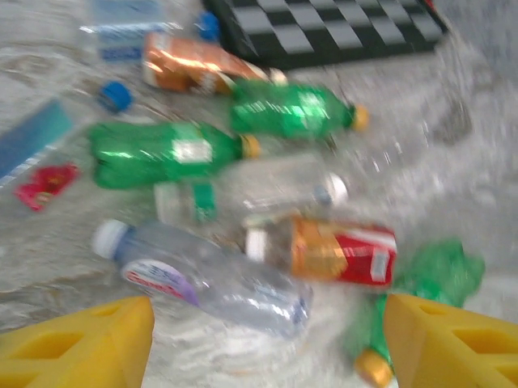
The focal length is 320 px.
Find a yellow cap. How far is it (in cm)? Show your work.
Position in the image: (360, 121)
Edges: (360, 105), (360, 130)
Apparent size = 130 - 105 = 25 px
Real size ≈ 2.9 cm
Depth = focal length · real size / apparent size = 320 · 2.9 / 25 = 37.1 cm
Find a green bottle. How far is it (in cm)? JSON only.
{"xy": [135, 155], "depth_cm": 27.2}
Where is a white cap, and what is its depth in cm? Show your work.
Position in the image: (108, 234)
Edges: (98, 255), (117, 220)
Apparent size = √((117 - 98)² + (255 - 220)²) = 40 px
Real size ≈ 3.1 cm
Depth = focal length · real size / apparent size = 320 · 3.1 / 40 = 24.8 cm
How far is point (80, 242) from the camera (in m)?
0.287
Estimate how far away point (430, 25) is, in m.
0.493
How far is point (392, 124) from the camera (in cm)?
43.6
